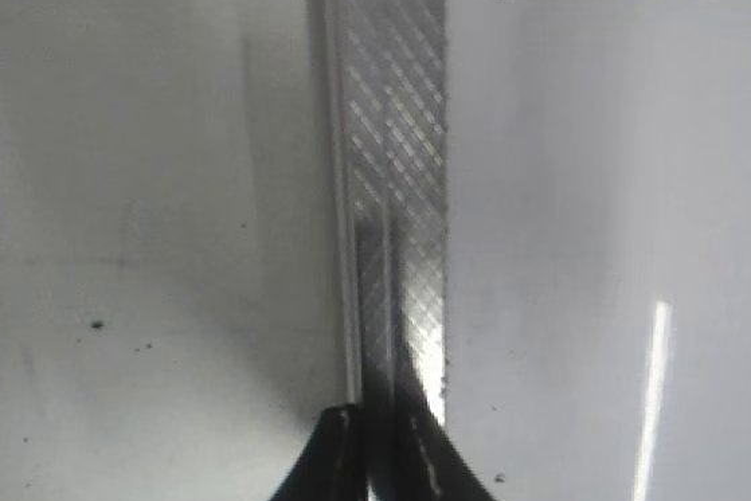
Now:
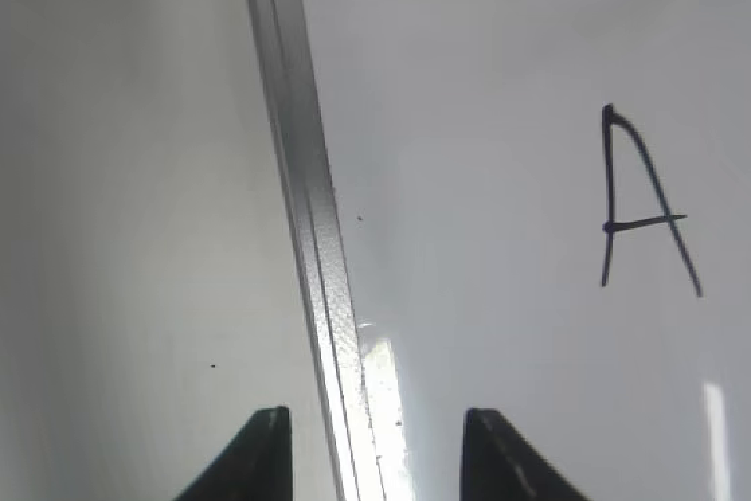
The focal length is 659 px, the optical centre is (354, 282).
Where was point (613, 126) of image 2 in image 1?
out of view
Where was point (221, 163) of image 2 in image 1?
out of view
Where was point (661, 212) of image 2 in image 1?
out of view
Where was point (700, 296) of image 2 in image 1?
out of view
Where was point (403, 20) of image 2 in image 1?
out of view
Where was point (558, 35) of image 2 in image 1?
out of view
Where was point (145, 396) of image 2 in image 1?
out of view
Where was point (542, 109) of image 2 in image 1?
out of view
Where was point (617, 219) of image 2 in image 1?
out of view
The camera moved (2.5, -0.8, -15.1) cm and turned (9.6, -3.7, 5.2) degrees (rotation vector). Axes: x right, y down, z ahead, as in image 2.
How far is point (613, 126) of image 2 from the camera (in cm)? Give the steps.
Match in image 1: out of view, so can't triangulate
Depth ~ 26.6 cm
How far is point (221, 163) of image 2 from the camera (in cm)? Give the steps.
Match in image 1: out of view, so can't triangulate
Depth ~ 25.1 cm
